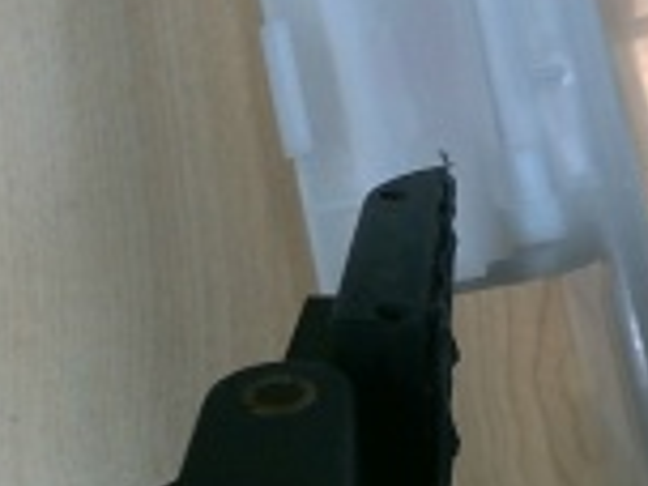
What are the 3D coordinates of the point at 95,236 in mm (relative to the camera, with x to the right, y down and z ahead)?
(-43, -2, 191)

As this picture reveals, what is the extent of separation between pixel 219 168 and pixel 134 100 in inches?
0.87

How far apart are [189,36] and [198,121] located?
0.057ft

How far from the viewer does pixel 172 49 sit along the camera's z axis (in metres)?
0.190

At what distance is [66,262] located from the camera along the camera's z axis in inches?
7.55

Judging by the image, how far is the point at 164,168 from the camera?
0.621 feet

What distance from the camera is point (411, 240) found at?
8.8 centimetres

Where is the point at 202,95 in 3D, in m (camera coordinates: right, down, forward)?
(-0.023, -0.029, 0.189)

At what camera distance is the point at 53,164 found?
0.193 meters

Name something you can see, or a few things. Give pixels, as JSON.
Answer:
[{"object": "latch", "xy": [432, 40]}]

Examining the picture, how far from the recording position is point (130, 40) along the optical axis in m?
0.192

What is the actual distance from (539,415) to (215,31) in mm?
99

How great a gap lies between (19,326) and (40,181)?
0.093 ft

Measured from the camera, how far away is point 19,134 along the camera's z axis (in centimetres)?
19.4

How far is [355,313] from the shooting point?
77 millimetres
